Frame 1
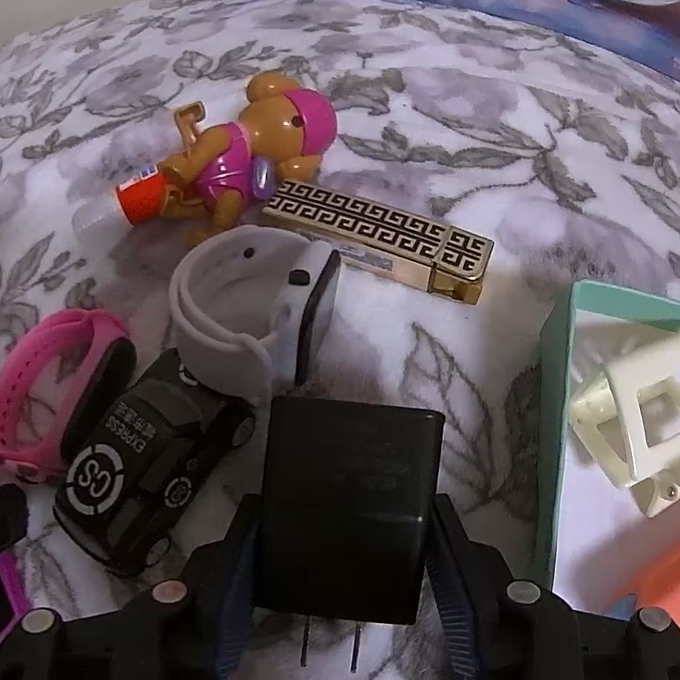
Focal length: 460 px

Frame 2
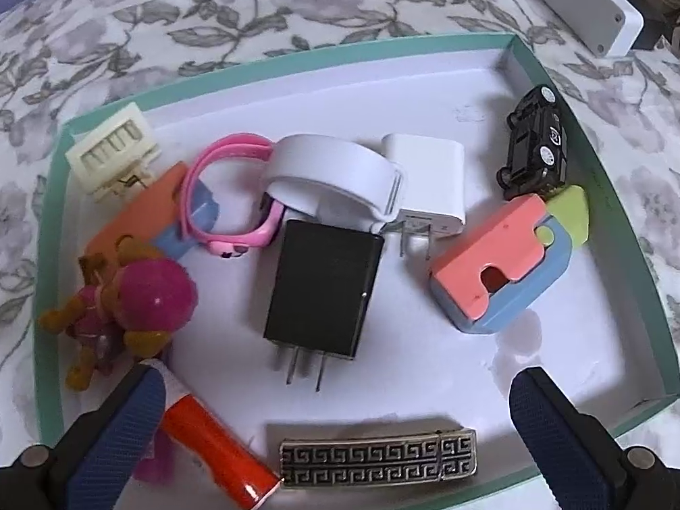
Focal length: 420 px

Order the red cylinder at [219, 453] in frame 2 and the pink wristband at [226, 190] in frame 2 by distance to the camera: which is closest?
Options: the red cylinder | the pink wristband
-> the red cylinder
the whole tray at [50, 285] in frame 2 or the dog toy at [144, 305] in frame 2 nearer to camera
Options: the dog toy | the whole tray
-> the dog toy
